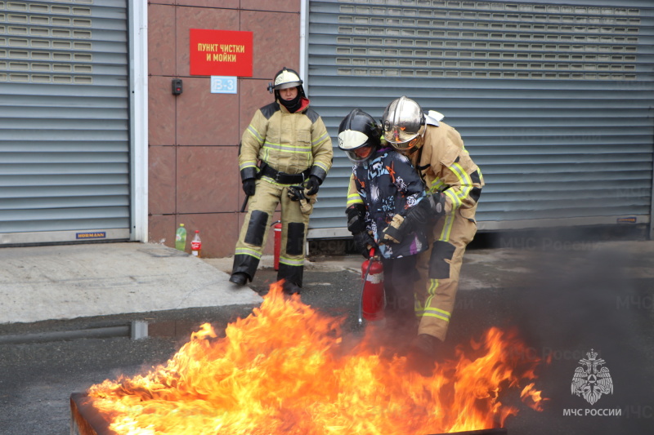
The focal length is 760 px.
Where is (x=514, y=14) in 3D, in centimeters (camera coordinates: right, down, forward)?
(248, -269, 1005)

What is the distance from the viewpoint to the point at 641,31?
1077cm

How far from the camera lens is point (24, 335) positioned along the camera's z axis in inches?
224

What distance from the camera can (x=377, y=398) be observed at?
344 centimetres

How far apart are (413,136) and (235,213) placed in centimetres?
422

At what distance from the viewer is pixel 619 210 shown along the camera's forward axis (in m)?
10.8

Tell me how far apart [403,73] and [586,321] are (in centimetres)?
426

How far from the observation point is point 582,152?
10.6 metres

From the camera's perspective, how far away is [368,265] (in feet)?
17.3

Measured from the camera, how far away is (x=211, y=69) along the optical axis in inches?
336

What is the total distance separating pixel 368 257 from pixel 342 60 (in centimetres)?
446

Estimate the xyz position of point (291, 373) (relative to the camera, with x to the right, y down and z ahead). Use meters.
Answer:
(-0.17, 0.75, 3.65)

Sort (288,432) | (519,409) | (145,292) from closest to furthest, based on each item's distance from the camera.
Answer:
1. (288,432)
2. (519,409)
3. (145,292)

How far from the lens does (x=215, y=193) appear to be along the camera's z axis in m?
8.65

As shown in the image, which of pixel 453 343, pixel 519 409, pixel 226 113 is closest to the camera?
pixel 519 409

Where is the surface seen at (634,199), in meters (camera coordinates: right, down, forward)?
(4.40, -0.26, 10.87)

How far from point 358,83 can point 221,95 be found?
1.75 m

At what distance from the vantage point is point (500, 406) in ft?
14.4

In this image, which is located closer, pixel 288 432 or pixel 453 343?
pixel 288 432

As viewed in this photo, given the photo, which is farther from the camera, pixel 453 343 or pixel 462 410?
pixel 453 343

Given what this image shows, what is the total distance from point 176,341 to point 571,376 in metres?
2.83

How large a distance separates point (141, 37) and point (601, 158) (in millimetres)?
6489

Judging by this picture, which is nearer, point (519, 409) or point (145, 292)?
point (519, 409)
